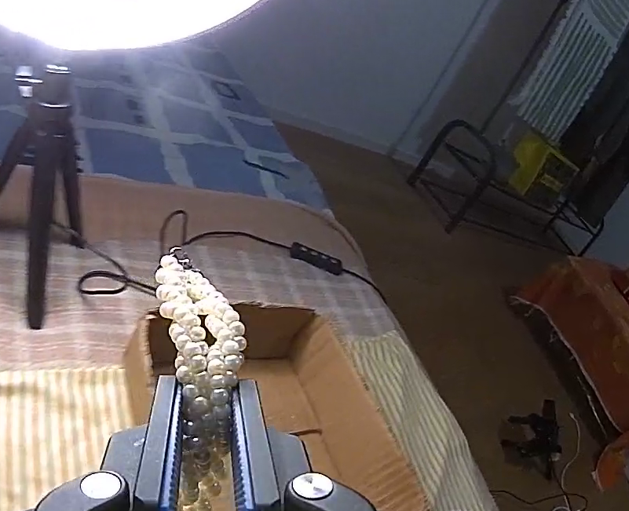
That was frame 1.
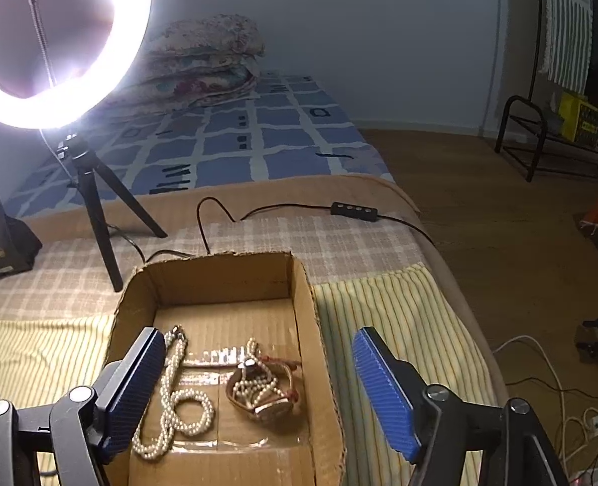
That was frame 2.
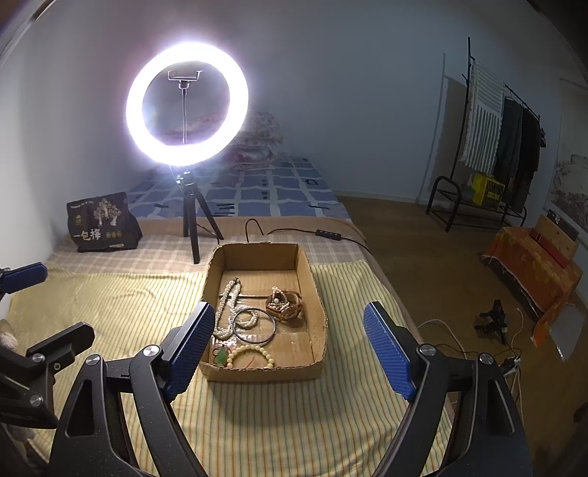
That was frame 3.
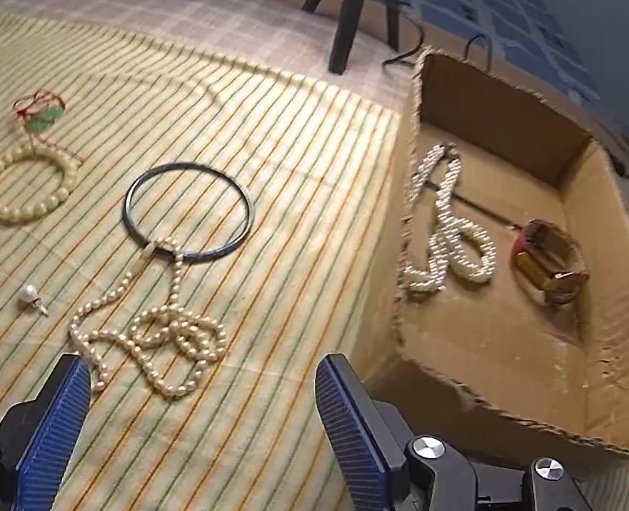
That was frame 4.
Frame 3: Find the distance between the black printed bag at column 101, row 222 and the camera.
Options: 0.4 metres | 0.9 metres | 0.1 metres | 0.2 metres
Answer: 0.4 metres
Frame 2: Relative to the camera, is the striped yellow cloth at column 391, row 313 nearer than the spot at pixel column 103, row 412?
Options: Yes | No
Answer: No
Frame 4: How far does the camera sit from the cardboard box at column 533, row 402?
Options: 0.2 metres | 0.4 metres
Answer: 0.2 metres
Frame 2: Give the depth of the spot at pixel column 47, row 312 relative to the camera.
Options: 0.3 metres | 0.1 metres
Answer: 0.3 metres
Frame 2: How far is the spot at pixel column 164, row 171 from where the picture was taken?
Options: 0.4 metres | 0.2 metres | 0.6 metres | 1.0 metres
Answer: 0.6 metres
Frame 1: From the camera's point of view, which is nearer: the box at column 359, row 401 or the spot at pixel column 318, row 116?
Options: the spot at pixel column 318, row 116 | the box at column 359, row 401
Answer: the box at column 359, row 401
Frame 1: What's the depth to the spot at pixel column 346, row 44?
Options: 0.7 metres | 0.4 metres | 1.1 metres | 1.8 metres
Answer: 1.8 metres
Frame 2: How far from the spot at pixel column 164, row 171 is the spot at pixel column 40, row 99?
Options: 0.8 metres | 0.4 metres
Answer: 0.4 metres
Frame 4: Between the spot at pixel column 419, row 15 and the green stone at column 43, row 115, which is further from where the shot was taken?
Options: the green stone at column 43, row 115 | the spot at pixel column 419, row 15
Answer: the spot at pixel column 419, row 15
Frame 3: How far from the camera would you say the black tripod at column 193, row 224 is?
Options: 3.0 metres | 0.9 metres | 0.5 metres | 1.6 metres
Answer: 0.5 metres
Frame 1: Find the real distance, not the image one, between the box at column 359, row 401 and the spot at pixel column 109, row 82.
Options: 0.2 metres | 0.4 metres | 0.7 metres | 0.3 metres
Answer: 0.7 metres
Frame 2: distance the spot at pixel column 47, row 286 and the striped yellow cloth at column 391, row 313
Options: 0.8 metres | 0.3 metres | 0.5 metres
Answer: 0.5 metres
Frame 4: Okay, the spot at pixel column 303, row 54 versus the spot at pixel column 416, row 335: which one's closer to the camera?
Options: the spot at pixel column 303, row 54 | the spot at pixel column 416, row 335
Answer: the spot at pixel column 416, row 335
